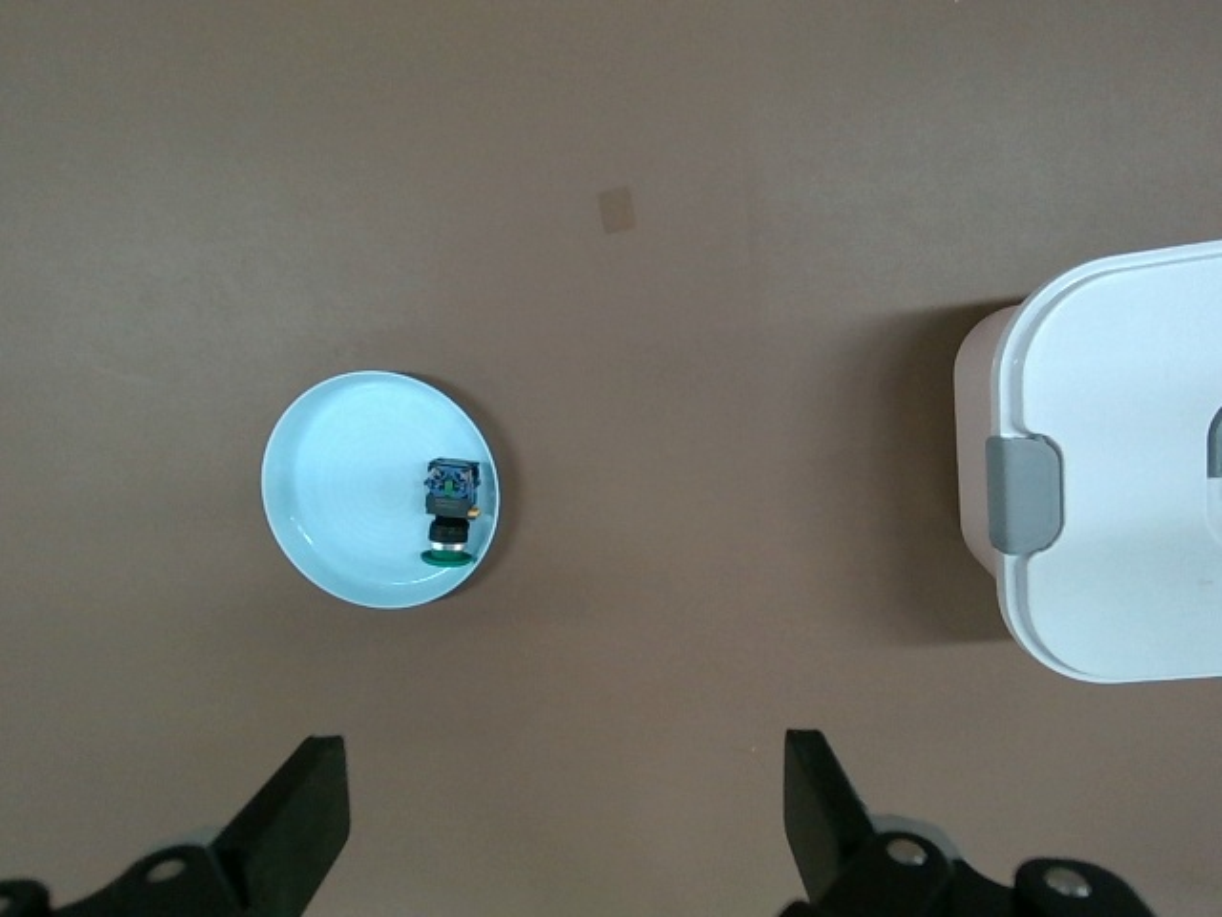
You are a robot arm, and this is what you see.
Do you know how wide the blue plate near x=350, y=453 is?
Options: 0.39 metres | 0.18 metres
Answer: 0.18 metres
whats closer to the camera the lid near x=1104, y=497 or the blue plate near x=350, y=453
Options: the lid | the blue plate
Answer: the lid
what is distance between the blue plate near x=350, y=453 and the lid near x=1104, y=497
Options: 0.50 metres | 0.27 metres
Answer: 0.50 metres
